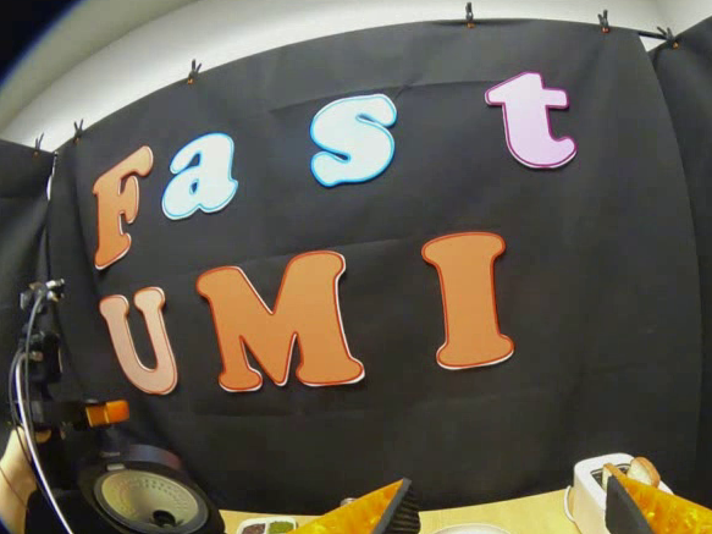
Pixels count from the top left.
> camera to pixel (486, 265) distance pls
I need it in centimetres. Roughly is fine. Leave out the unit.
77
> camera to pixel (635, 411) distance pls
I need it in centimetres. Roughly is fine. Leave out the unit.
68
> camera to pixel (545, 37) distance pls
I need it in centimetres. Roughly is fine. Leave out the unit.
76
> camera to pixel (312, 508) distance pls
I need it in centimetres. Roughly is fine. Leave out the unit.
84
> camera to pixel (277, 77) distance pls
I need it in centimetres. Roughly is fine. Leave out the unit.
87
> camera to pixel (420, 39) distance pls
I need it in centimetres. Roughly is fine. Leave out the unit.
82
